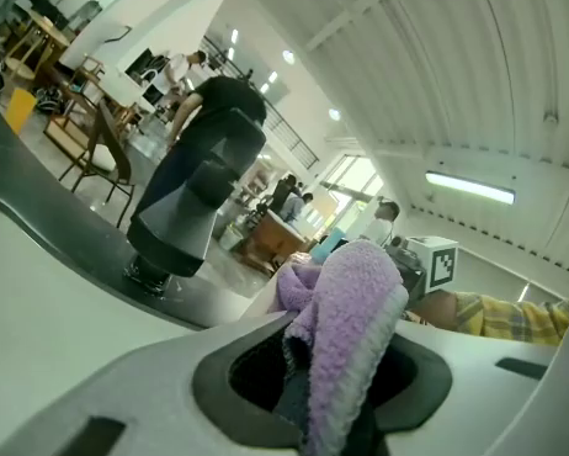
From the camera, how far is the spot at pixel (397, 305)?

About 6.8 cm.

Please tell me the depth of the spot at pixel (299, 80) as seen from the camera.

The camera is 542.4 cm from the spot at pixel (299, 80).

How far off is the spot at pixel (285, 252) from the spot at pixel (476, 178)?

Approximately 291.8 cm.

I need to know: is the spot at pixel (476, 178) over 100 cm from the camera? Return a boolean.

true

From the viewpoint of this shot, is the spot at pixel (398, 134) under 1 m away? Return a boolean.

false

